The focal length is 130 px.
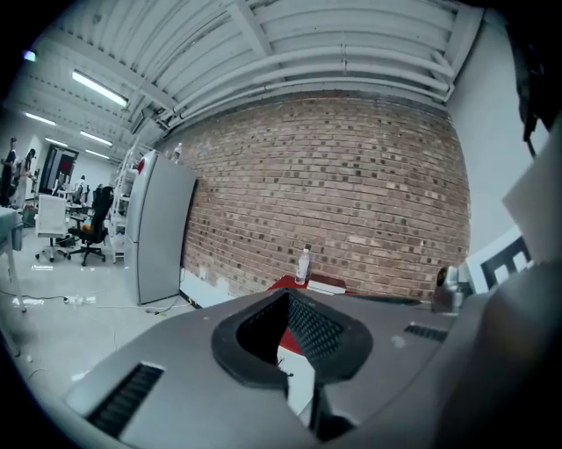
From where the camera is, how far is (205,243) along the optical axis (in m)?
1.252

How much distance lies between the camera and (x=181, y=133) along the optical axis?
5.938 ft

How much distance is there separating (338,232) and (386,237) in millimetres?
332

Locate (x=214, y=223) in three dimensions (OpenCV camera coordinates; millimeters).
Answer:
(-672, -2, 1228)

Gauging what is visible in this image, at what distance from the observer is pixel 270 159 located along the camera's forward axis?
108.9 cm

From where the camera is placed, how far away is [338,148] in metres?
0.905

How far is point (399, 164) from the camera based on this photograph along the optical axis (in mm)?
741

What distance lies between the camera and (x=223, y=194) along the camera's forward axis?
1226 millimetres

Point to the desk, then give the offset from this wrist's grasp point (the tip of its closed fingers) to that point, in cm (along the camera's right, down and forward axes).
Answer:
(295,284), offset (7.0, 32.3, 65.9)

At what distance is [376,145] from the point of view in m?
0.806

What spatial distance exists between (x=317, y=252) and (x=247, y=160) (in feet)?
3.356

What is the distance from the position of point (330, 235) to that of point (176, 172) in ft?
5.050

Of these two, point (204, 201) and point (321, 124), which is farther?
point (204, 201)

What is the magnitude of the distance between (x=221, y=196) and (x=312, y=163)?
894 mm

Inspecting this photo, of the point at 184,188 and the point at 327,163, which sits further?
the point at 184,188

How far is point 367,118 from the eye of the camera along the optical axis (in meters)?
0.833

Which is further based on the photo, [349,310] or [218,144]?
[218,144]

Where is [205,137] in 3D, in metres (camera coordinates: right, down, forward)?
(-1.050, -1.181, 1.480)
